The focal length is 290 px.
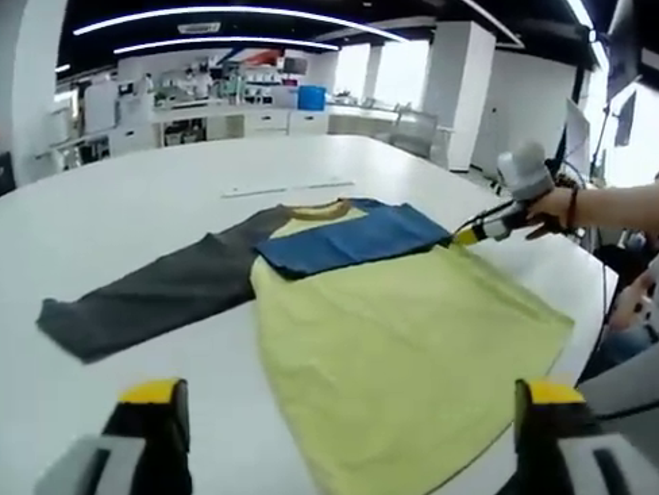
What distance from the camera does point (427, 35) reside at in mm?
4047

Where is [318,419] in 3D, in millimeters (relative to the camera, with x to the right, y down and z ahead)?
(-10, 125, 181)

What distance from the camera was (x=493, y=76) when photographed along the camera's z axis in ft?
12.273

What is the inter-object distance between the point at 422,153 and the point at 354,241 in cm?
267.4

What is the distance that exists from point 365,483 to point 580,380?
27.8 centimetres

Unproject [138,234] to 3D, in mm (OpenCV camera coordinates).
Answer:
(-302, -25, 376)

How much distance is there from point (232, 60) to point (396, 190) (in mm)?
6413

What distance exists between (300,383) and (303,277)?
0.136 m

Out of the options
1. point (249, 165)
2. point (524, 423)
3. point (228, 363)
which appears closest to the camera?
point (524, 423)

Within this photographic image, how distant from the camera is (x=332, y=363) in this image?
22.8 centimetres

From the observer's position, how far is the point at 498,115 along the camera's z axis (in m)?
3.894

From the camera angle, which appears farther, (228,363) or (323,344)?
(323,344)

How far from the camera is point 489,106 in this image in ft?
13.102

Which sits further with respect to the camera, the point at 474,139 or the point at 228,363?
the point at 474,139

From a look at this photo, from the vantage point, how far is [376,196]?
1.914 feet

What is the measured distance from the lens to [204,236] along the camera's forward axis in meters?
0.388

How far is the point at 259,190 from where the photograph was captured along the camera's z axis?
0.554 metres

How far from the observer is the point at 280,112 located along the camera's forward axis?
2.288 metres

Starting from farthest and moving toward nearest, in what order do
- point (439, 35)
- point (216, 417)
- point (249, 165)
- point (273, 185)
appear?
point (439, 35), point (249, 165), point (273, 185), point (216, 417)

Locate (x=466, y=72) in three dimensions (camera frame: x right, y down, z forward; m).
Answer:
(1.949, -2.632, 3.277)

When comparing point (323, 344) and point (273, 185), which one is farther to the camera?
point (273, 185)

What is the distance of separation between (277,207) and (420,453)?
40.5 cm

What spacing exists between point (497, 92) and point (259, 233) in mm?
5243
